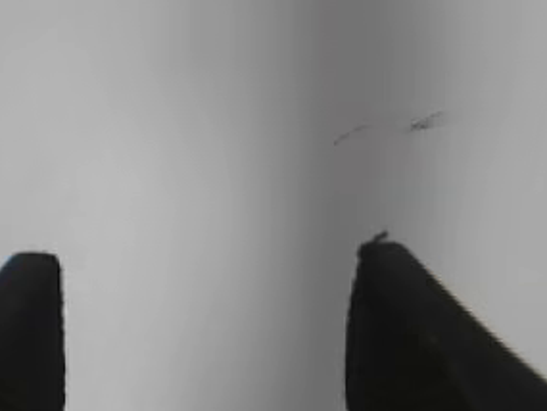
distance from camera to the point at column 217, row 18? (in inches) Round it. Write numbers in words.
thirteen inches

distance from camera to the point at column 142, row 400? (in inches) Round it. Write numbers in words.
fourteen inches

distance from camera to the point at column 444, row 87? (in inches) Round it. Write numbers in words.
thirteen inches

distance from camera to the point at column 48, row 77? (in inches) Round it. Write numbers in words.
thirteen inches

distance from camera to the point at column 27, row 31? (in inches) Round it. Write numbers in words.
thirteen inches

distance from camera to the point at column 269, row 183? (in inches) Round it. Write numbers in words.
thirteen inches

